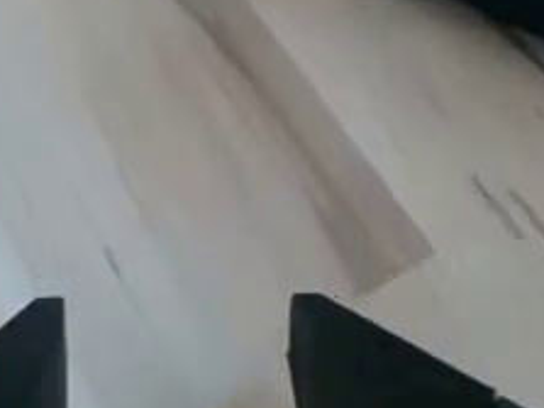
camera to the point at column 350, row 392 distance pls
~0.088 metres
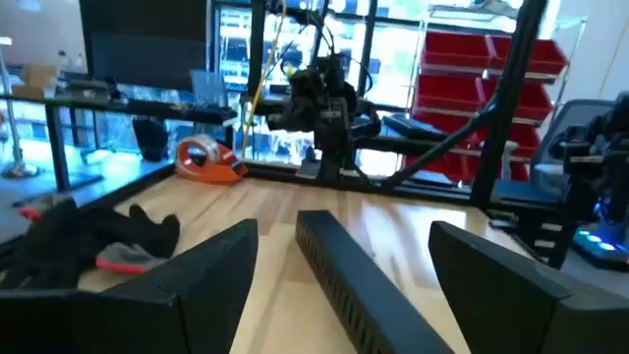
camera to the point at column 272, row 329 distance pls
~0.320 metres
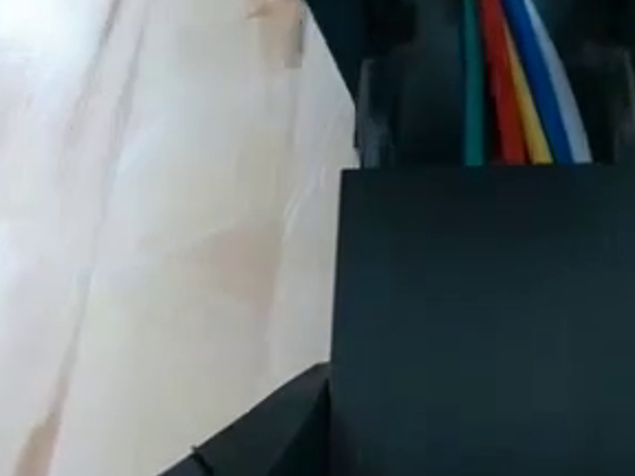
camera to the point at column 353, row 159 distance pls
~0.167 metres
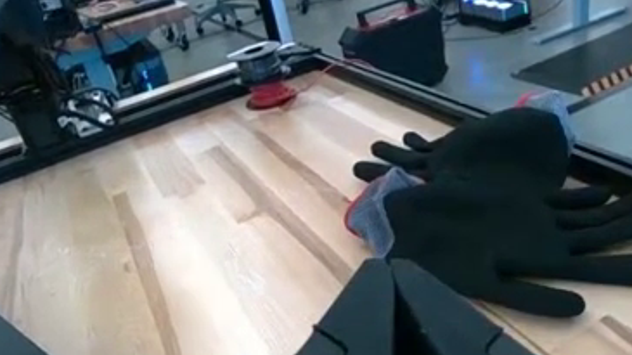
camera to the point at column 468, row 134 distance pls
~0.423 metres
